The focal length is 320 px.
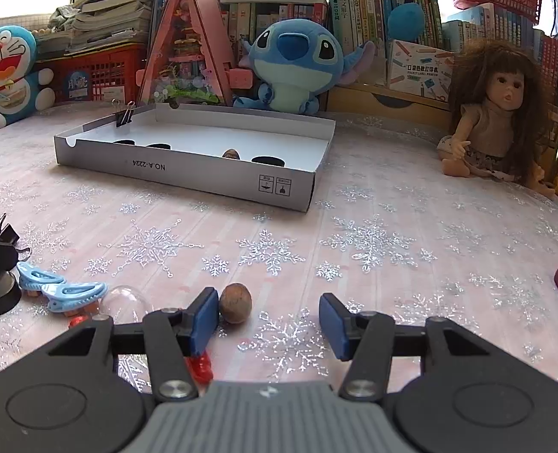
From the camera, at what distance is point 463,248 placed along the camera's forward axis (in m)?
0.24

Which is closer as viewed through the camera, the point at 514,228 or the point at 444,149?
the point at 514,228

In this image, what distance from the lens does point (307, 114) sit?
1.519 ft

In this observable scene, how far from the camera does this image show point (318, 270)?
0.20m

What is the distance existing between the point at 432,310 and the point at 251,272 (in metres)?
0.12

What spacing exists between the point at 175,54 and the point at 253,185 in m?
0.36

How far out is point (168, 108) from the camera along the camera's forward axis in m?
0.48

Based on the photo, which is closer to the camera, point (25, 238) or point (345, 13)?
point (25, 238)

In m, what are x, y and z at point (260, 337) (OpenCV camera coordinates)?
(-0.009, 0.056, 0.153)

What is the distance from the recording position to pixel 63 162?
0.997ft

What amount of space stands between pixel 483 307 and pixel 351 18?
1.867ft

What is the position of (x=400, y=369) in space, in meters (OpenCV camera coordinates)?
(0.058, 0.068, 0.133)

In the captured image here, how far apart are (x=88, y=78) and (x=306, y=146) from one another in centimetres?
55.0

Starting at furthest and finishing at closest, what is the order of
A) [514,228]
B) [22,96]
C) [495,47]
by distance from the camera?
[22,96]
[495,47]
[514,228]

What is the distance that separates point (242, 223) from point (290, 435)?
0.661 ft

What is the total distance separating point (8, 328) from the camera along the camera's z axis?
122 mm

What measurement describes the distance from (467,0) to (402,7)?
6.53 inches

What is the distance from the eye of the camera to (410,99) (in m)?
0.51

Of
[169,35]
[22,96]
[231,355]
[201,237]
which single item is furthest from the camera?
[22,96]

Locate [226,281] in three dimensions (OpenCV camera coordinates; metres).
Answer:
(-0.031, 0.033, 0.186)

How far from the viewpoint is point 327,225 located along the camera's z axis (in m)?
0.25

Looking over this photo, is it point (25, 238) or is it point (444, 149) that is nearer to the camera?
point (25, 238)

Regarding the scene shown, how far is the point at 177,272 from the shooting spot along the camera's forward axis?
18.6 centimetres
